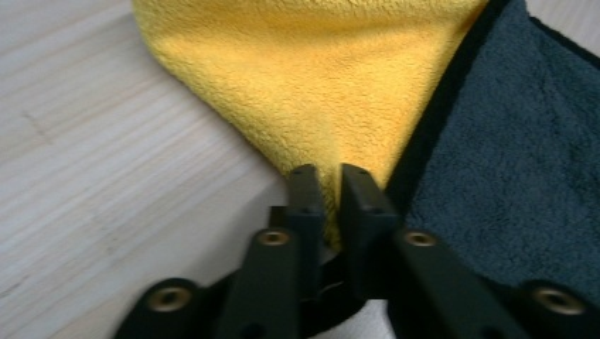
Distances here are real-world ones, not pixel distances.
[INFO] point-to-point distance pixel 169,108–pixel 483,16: 0.166 meters
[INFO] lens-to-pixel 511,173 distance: 0.114 meters
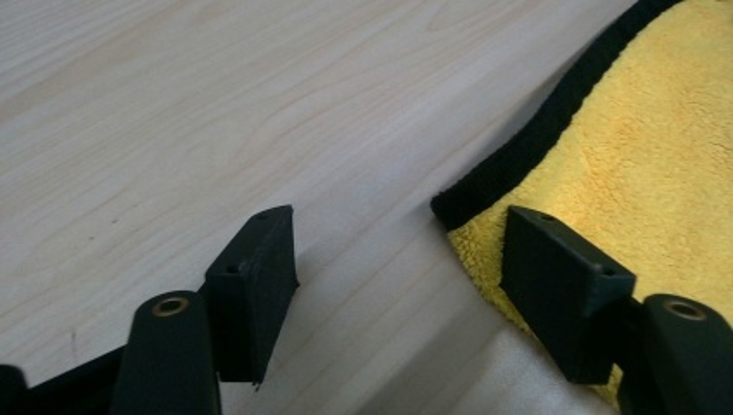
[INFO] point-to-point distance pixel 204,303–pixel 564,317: 0.067 meters
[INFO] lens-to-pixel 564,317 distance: 0.072 meters
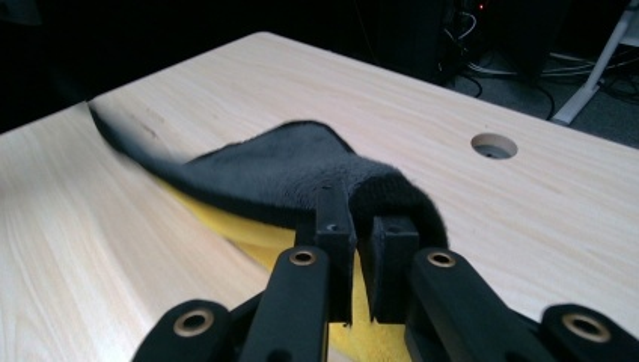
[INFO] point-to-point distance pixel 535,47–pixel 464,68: 0.416 meters
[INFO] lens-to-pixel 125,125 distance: 0.477 meters
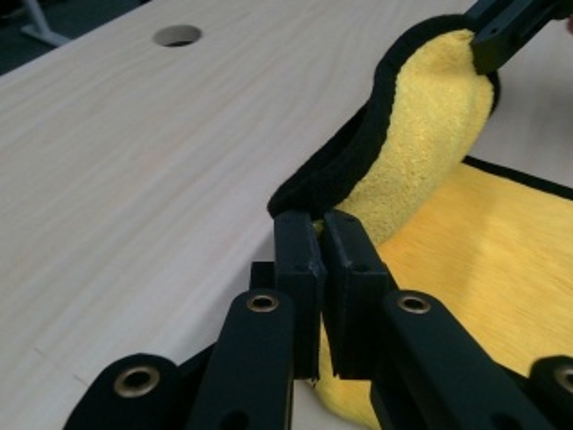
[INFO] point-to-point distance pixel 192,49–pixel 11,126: 0.172 meters
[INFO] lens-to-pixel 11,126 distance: 0.294 meters
